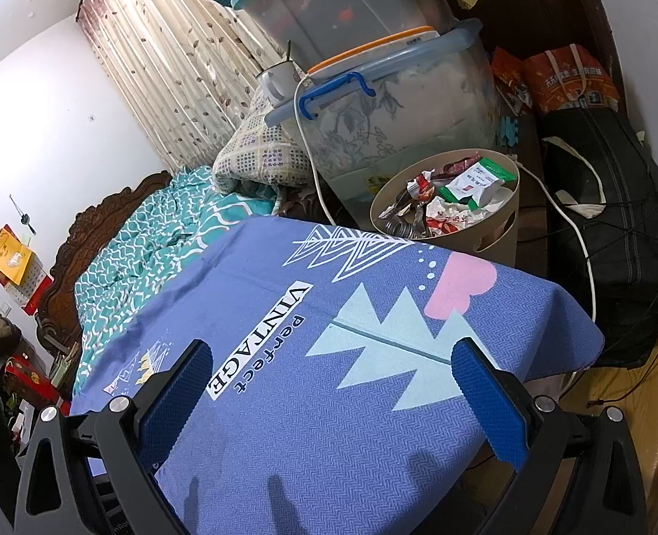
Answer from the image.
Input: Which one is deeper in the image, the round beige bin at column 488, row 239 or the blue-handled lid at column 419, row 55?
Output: The blue-handled lid
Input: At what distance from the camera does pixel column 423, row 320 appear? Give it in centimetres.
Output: About 21.7 cm
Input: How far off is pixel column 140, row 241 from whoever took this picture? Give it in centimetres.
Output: About 168.4 cm
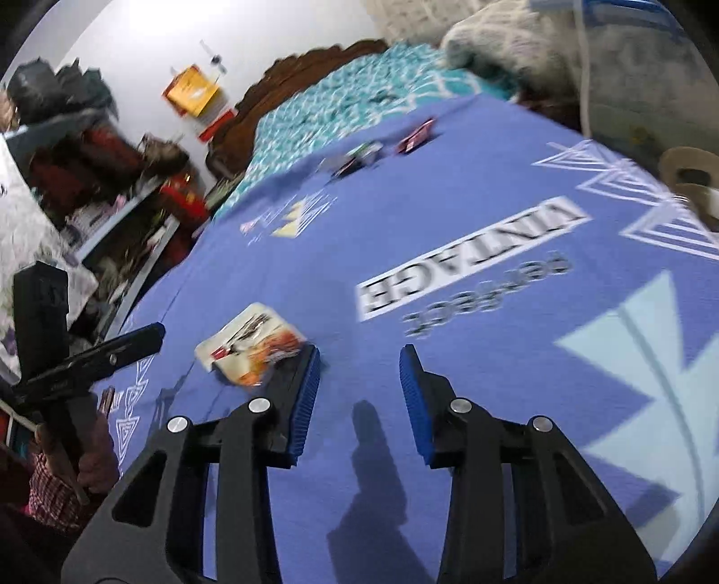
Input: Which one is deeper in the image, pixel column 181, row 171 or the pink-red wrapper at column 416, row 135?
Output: Pixel column 181, row 171
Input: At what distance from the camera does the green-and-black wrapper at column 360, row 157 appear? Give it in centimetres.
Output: About 38.8 cm
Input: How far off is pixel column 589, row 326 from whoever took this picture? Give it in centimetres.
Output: About 9.7 cm
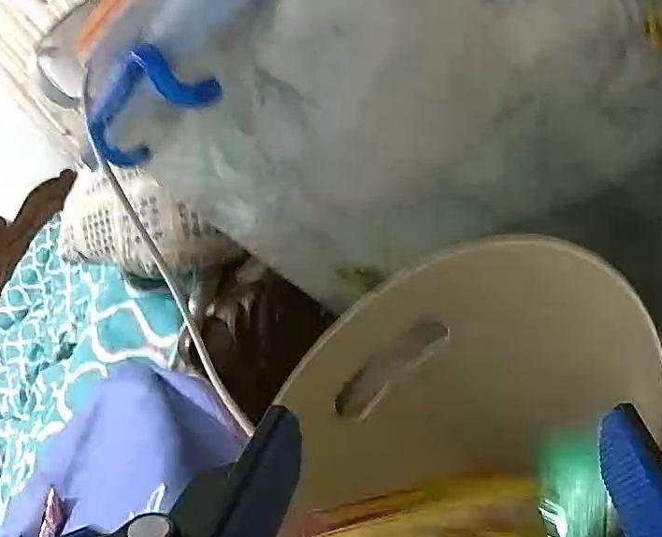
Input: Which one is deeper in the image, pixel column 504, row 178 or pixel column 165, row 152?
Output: Pixel column 165, row 152
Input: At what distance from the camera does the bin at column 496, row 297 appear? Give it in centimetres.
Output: About 26.8 cm
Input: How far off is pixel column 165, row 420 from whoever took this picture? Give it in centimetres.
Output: About 44.3 cm
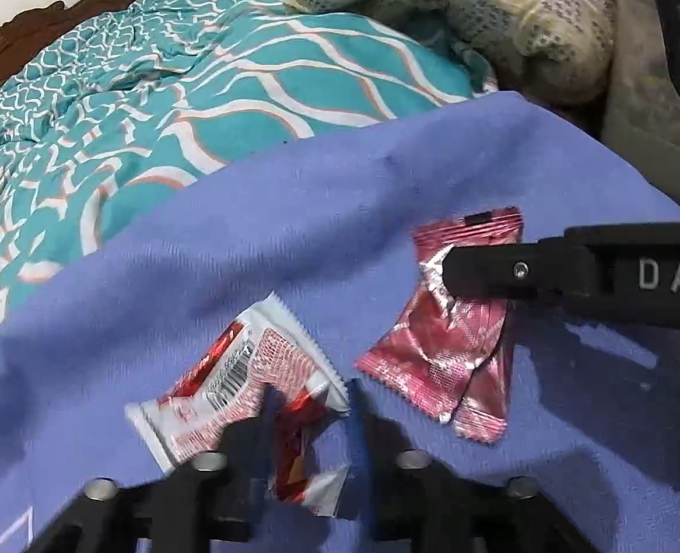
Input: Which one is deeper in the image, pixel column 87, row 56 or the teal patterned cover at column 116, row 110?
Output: Pixel column 87, row 56
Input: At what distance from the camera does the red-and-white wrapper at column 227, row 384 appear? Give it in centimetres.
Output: About 12.3 cm
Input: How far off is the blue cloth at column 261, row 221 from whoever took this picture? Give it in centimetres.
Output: About 16.5 cm
